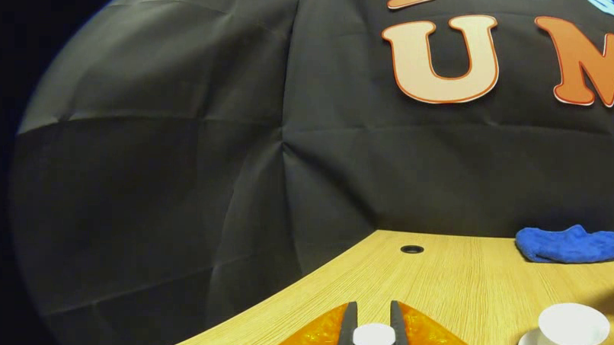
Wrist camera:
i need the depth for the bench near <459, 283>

12.3 inches.

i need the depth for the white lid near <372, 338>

3.3 inches.

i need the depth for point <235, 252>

22.2 inches.

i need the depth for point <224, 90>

22.6 inches.

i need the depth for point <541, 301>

7.0 inches.

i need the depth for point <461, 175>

21.2 inches.

